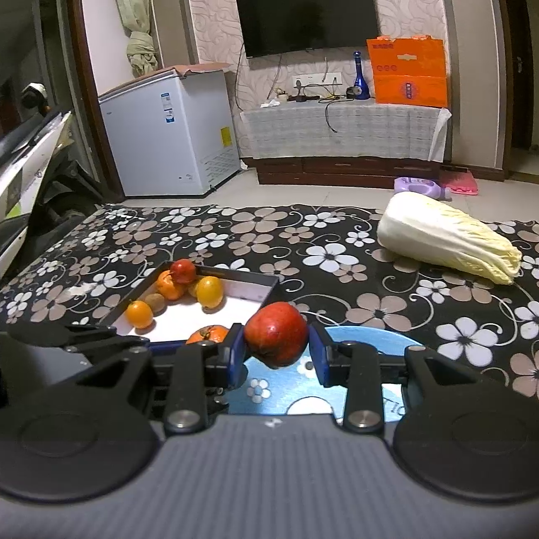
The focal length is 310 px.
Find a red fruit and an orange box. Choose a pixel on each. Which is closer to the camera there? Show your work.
Red fruit: at (276, 333), depth ≈ 13.1 cm
Orange box: at (409, 70), depth ≈ 127.7 cm
Depths: 13.1 < 127.7
Closer to the camera: red fruit
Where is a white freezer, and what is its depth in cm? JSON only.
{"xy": [171, 140], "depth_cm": 181.3}
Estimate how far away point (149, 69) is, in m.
2.048
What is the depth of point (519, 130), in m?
2.179
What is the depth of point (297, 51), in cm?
178.2
